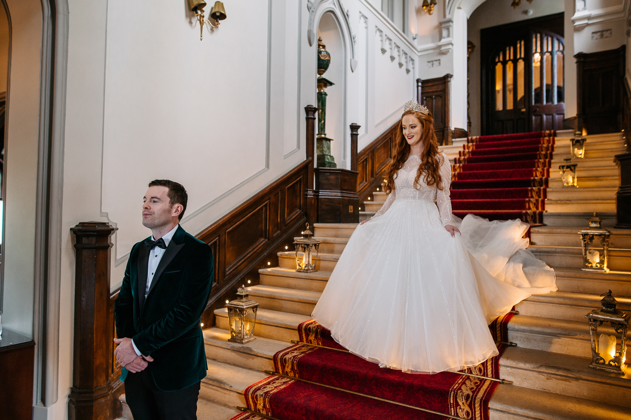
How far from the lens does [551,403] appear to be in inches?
82.6

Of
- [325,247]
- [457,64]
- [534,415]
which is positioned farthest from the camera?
[457,64]

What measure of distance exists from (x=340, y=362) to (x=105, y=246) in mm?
1694

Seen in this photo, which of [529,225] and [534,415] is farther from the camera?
[529,225]

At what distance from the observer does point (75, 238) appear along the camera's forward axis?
2.69 m

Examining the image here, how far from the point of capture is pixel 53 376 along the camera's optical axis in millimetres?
2584

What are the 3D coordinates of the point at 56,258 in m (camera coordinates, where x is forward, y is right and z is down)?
(2.62, -1.63, 0.30)

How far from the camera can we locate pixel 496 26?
1080 centimetres

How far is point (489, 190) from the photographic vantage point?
4977mm

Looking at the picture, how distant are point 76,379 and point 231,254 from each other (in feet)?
5.11

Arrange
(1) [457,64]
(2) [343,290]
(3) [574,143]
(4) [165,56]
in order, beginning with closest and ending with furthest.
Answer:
(2) [343,290]
(4) [165,56]
(3) [574,143]
(1) [457,64]

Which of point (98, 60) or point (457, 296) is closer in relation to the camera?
point (457, 296)

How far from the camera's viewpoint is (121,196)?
9.95 feet

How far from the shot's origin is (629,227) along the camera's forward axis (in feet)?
11.1

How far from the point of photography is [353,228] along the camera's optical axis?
4.36m

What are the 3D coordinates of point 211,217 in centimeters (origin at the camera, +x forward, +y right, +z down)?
(375, -94, 7)

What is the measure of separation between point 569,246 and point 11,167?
14.0 ft

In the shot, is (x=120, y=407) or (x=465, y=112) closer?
(x=120, y=407)

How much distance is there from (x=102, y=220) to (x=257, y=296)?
4.86 feet

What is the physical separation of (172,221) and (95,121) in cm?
156

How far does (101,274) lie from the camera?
2.71m

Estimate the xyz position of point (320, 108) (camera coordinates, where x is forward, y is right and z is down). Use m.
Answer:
(5.25, 0.07, -1.28)

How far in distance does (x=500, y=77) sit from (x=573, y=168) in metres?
7.20
